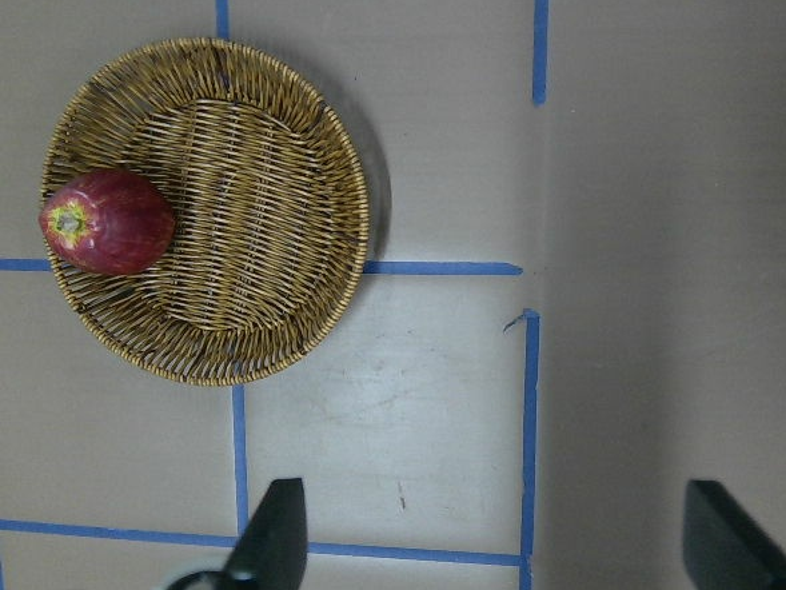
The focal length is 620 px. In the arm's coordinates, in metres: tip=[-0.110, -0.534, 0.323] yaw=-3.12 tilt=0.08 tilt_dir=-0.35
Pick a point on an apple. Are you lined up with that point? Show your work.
Apple: pixel (108, 220)
Going straight down, the gripper lands at: (493, 268)
Gap right in the image ≈ -0.257 m
Gap up in the image ≈ 0.043 m
Image right, in the arm's axes = (cos(yaw), sin(yaw)) = (cos(-3.12), sin(-3.12)) = (-1.000, -0.022)
Image up, in the arm's axes = (-sin(yaw), cos(yaw)) = (0.022, -1.000)
Move = gap right * image right + gap up * image up = -0.257 * (-1.000, -0.022) + 0.043 * (0.022, -1.000) = (0.258, -0.037) m
New position = tip + move = (-0.110, -0.534) + (0.258, -0.037) = (0.148, -0.571) m
Distance to move = sqrt(0.258^2 + (-0.037)^2) = 0.261 m
Lined up (within 0.02 m)? 0.261 >= 0.02, so no
